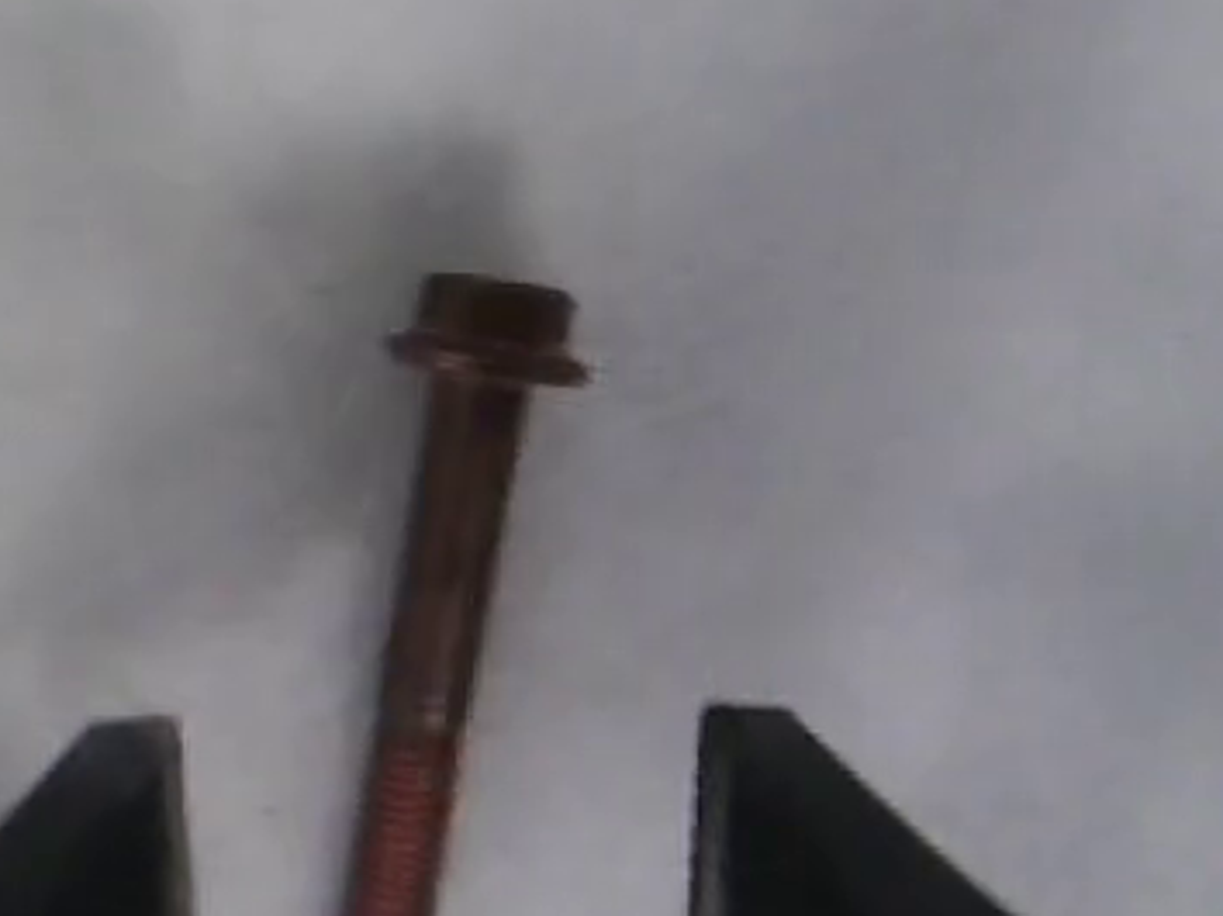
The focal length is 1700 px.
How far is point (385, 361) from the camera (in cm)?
17.3
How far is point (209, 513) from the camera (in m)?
0.168
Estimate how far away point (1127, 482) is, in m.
0.200
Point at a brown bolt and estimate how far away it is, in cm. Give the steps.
Position in the image: (492, 337)
Opposite edges: (441, 879), (496, 280)
Size in pixels = √((496 - 441)² + (879 - 280)²) = 602 px
Actual size ≈ 6.0 cm
Distance = focal length · actual size / size in pixels = 1700 · 6.0 / 602 = 16.9 cm
